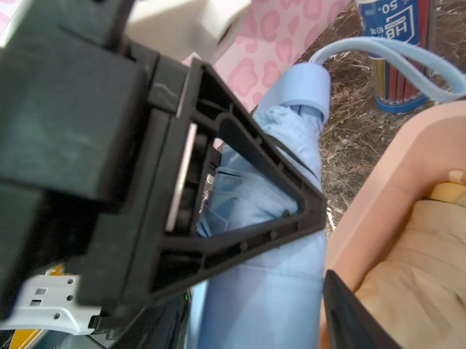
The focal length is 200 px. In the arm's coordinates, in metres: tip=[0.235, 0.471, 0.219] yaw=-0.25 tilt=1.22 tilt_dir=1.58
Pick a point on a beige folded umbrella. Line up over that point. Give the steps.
Beige folded umbrella: at (436, 255)
Where the gripper would land: (351, 320)
Error right in the picture ≈ 0.086 m
Error up in the picture ≈ 0.026 m
Picture right, in the arm's axes = (cos(yaw), sin(yaw)) = (cos(-0.25), sin(-0.25)) = (0.969, -0.247)
Picture up, in the arm's axes = (-sin(yaw), cos(yaw)) = (0.247, 0.969)
Move = error right × picture right + error up × picture up = 0.086 × (0.969, -0.247) + 0.026 × (0.247, 0.969) = (0.090, 0.004) m
Goal = tip + move = (0.235, 0.471) + (0.090, 0.004) = (0.325, 0.475) m
Distance to move = √(0.090² + 0.004²) = 0.090 m
Lined up before moving (within 0.02 m)? 0.090 ≥ 0.02, so no
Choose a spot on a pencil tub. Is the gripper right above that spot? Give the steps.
Pencil tub: at (396, 88)
Where the gripper would land: (351, 320)
Error right in the picture ≈ 0.143 m
Error up in the picture ≈ 0.231 m
Picture right, in the arm's axes = (cos(yaw), sin(yaw)) = (cos(-0.25), sin(-0.25)) = (0.969, -0.247)
Picture up, in the arm's axes = (-sin(yaw), cos(yaw)) = (0.247, 0.969)
Move = error right × picture right + error up × picture up = 0.143 × (0.969, -0.247) + 0.231 × (0.247, 0.969) = (0.196, 0.189) m
Goal = tip + move = (0.235, 0.471) + (0.196, 0.189) = (0.431, 0.660) m
Distance to move = √(0.196² + 0.189²) = 0.272 m
Lined up (within 0.02 m)? 0.272 ≥ 0.02, so no
